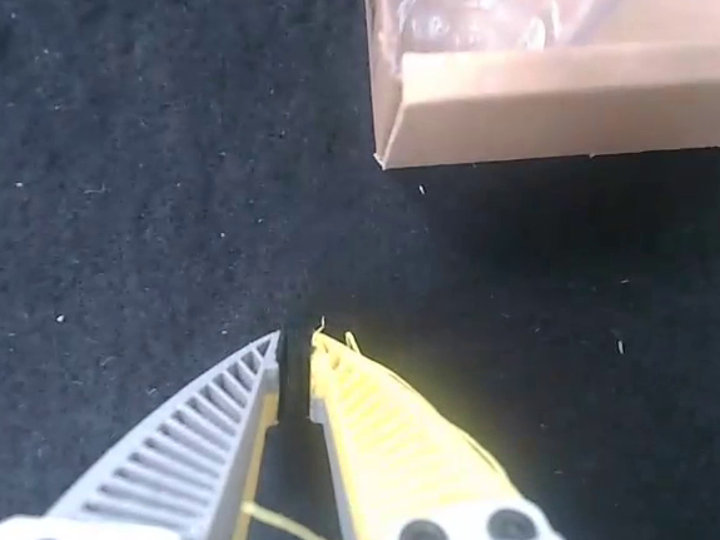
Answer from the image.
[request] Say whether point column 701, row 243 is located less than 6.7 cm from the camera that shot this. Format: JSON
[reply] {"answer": false}
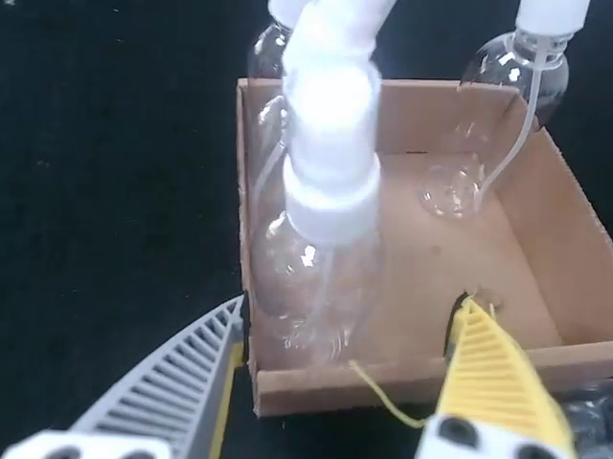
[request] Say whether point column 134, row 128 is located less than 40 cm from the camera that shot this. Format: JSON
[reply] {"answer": true}
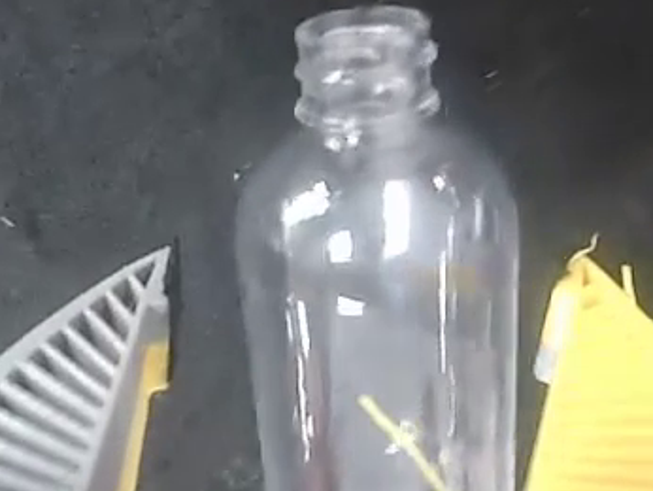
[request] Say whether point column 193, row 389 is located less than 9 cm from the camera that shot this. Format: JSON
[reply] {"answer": false}
